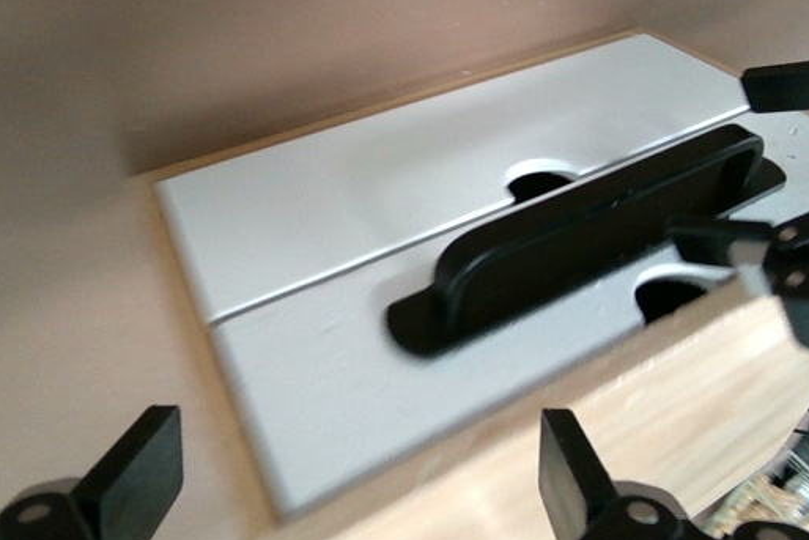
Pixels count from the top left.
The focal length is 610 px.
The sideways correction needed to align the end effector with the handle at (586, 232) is 0.082 meters to the right.
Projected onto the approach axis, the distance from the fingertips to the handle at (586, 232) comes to 0.077 meters.
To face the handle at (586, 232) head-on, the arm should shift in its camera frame up.
